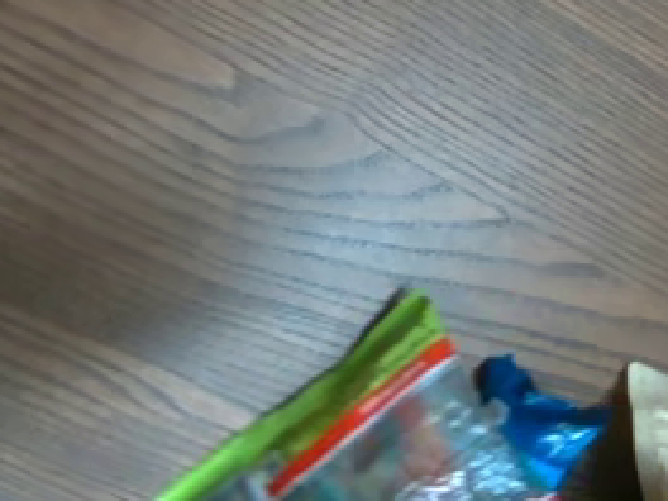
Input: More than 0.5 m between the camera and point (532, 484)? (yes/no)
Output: No.
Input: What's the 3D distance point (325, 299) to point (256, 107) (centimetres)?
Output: Around 8.5 cm.
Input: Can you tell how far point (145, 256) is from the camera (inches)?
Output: Around 13.2 in.
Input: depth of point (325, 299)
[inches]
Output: Around 13.8 in.
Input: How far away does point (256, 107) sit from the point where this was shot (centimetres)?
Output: Around 33.9 cm.
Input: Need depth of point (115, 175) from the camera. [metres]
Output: Around 0.330 m.
